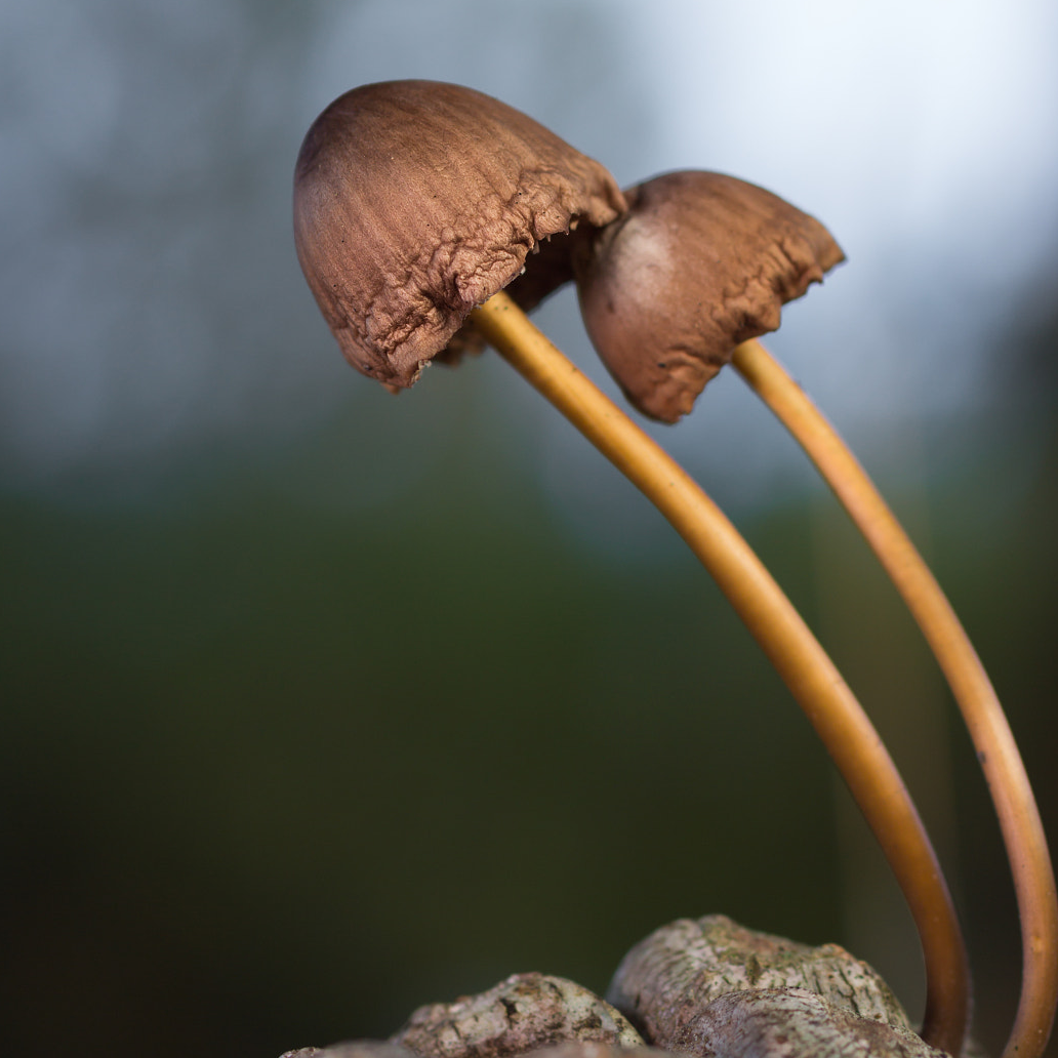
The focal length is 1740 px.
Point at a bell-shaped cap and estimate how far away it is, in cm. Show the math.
Location: (433, 215)
Opposite edges: (308, 278), (571, 148)
Size in the image = sqrt((571 - 308)^2 + (278 - 148)^2) = 293 px
Physical size: about 1.2 cm
Depth = focal length * physical size / size in the image = 1740 * 1.2 / 293 = 7.1 cm
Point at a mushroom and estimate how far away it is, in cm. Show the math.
Location: (462, 257)
Opposite edges: (344, 97), (966, 1021)
Size in the image = sqrt((966 - 344)^2 + (1021 - 97)^2) = 1114 px
Physical size: about 4.5 cm
Depth = focal length * physical size / size in the image = 1740 * 4.5 / 1114 = 7.0 cm
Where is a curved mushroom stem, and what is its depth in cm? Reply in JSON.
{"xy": [970, 708], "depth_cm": 7.7}
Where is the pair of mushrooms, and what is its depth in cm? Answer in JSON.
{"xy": [663, 332], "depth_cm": 7.5}
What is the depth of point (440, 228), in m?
0.067
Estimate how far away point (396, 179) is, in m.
0.068
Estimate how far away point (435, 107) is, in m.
0.070
